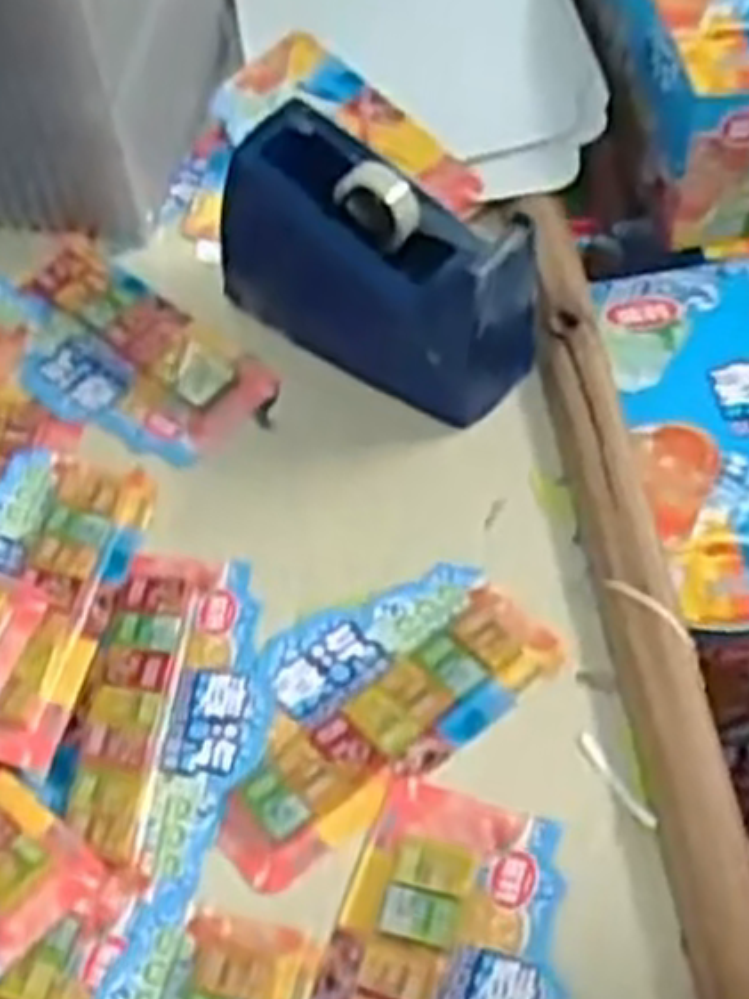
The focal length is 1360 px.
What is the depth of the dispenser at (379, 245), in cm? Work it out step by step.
Opposite edges: (224, 181), (536, 354)
Physical span: about 15.0 cm
Span in the image = sqrt((536 - 224)^2 + (354 - 181)^2) = 357 px
Distance = focal length * physical span / span in the image = 1360 * 15.0 / 357 = 57.1 cm
